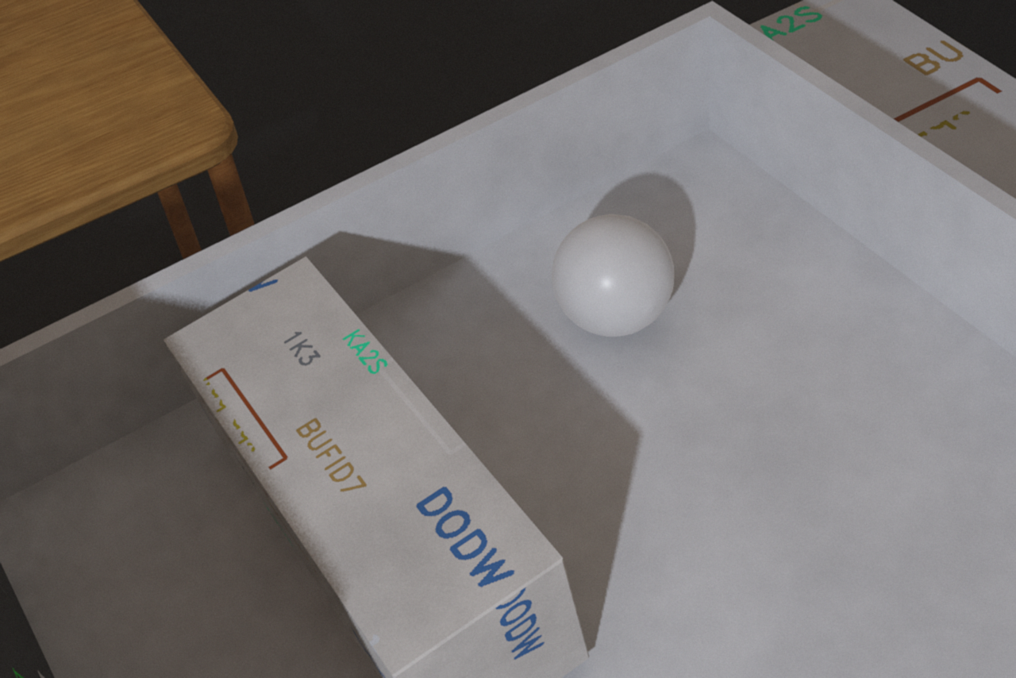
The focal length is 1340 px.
(1) How far is the ball seen at [613, 275] to the box seen at [378, 490]? Answer in a sentence.
Solution: The real-world distance between the ball seen at [613, 275] and the box seen at [378, 490] is approximately 163 millimetres.
(2) Find the depth of the ball seen at [613, 275]. Answer in a sentence.
Solution: From the viewpoint of this photo, the ball seen at [613, 275] is 592 millimetres away.
(3) Answer this for the image: the spot at pixel [752, 417] closer to the camera than the box seen at [378, 490]? (yes/no)
Solution: no
(4) Can you tell me which is farther away, the spot at pixel [615, 6] or the spot at pixel [621, 237]? Answer in a sentence.
Solution: Of the spot at pixel [615, 6] and the spot at pixel [621, 237], the one sitting further away is the spot at pixel [615, 6].
(5) Compare the depth of the spot at pixel [190, 244] and the spot at pixel [797, 309]. Which is farther? Answer in a sentence.
Solution: Ranking the spot at pixel [190, 244] and the spot at pixel [797, 309] by depth, the farther comes out as the spot at pixel [190, 244].
(6) What's the camera's distance to the spot at pixel [197, 286]? Answer in a sentence.
Solution: The spot at pixel [197, 286] appears at a camera distance of 594 millimetres.
(7) Could you estimate how far the spot at pixel [271, 556] is from the camera? Answer in a sentence.
Solution: The spot at pixel [271, 556] appears at a camera distance of 567 millimetres.
